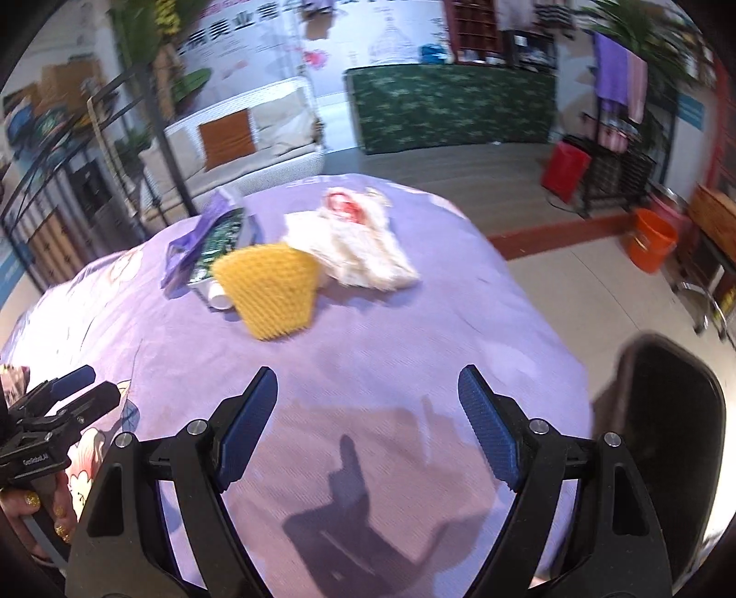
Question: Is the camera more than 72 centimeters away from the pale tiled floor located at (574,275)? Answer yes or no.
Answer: Yes

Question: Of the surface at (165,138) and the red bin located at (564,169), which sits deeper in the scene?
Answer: The red bin located at (564,169)

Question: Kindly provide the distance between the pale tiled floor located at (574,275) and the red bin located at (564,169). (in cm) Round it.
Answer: About 66 centimeters

